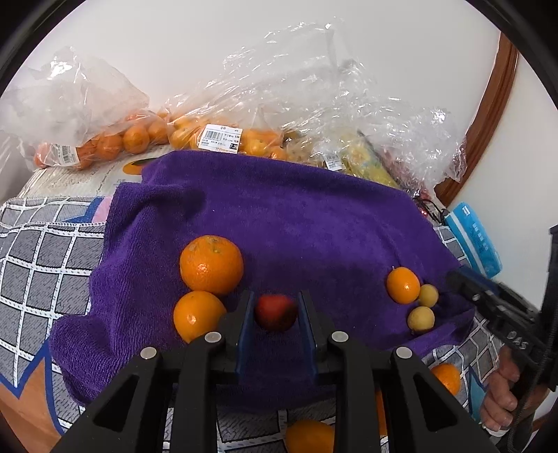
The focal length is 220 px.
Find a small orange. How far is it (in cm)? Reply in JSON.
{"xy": [212, 265], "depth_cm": 12.2}
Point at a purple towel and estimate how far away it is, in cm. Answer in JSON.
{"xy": [322, 231], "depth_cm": 21.4}
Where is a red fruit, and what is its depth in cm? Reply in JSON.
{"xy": [276, 312], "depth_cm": 10.4}
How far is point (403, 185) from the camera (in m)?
0.308
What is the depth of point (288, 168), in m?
0.224
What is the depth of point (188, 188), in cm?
17.1
